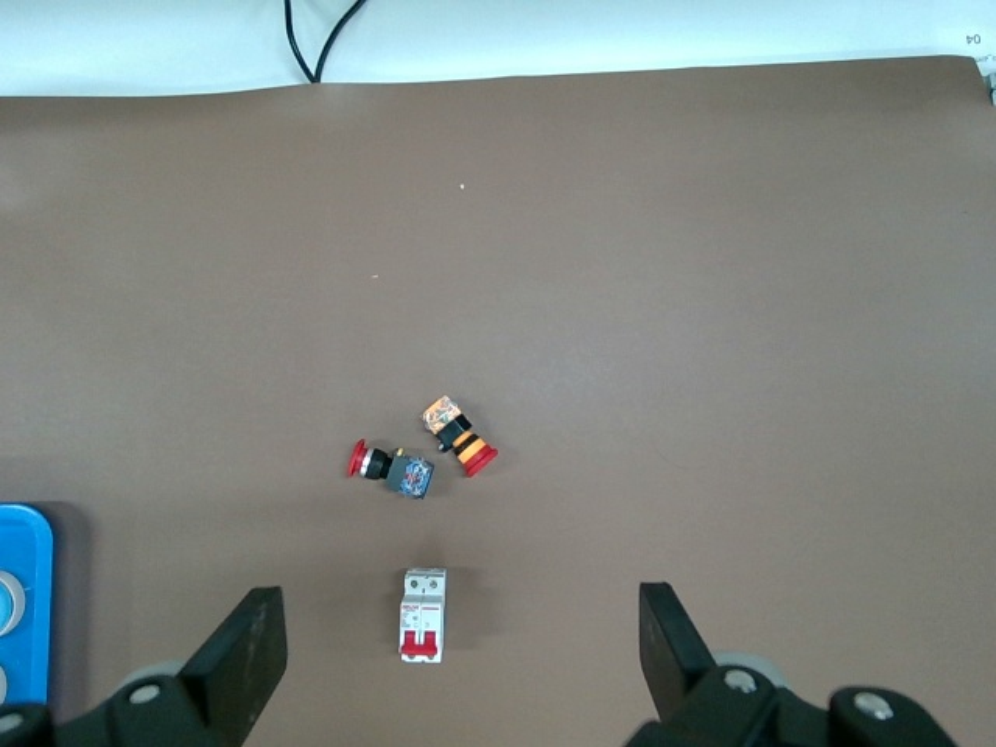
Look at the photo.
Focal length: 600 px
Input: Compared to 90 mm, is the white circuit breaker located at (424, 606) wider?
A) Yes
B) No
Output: B)
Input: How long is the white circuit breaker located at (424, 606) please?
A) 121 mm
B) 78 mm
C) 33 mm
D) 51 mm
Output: B)
